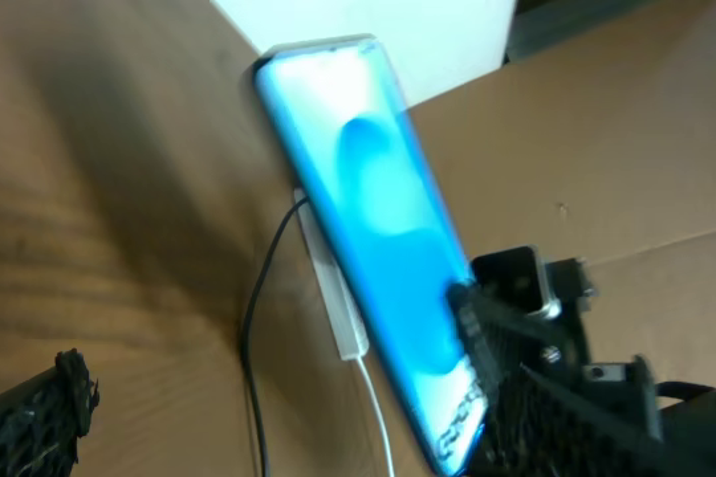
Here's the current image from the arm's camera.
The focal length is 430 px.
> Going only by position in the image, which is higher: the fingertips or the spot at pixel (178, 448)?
In the image, the fingertips appear higher than the spot at pixel (178, 448).
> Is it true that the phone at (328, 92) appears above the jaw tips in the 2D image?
Yes.
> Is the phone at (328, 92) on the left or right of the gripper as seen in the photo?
Pretty sure it's right.
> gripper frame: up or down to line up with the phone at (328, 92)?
Shift up.
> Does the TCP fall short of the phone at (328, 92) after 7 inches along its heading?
No.
